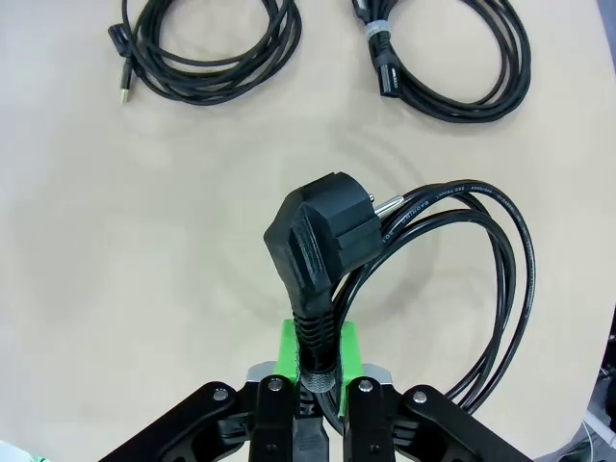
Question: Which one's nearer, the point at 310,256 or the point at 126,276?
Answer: point at 310,256

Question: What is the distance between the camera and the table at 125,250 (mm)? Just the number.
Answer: 268

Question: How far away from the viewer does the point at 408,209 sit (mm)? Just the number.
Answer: 146

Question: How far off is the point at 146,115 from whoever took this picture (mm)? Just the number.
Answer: 250

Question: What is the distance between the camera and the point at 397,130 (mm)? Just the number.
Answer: 254

